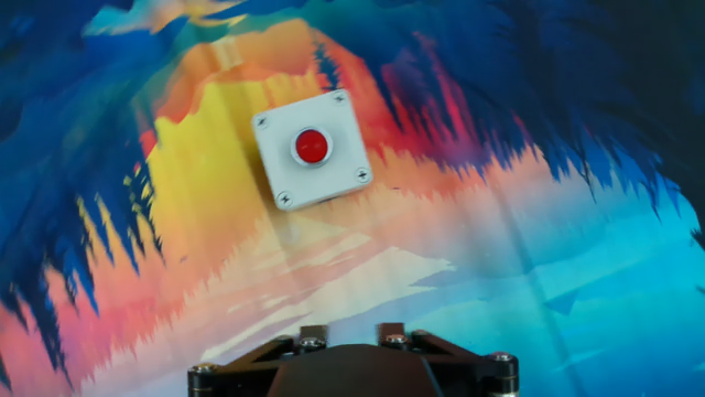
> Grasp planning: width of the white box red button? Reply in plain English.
It's about 3.0 in across.
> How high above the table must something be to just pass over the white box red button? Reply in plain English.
It reaches 3.6 in.
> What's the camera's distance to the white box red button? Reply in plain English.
Depth: 14.2 in.
